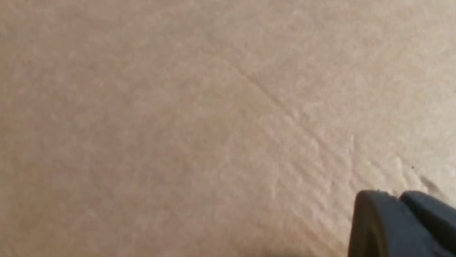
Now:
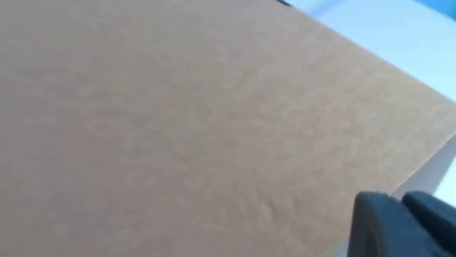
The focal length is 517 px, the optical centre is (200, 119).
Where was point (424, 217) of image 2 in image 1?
on the gripper
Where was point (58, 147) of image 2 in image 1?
out of view
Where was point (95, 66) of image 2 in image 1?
out of view
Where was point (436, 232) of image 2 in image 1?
on the gripper
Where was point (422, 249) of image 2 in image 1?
on the gripper
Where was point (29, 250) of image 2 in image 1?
out of view
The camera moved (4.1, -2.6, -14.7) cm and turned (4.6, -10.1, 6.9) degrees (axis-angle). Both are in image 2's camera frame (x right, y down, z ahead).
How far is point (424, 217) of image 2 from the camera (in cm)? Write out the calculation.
In image 1: it moves with the camera, so can't triangulate
Depth ≈ 10.3 cm
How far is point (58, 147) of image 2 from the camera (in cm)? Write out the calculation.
In image 1: out of view, so can't triangulate
Depth ≈ 29.5 cm
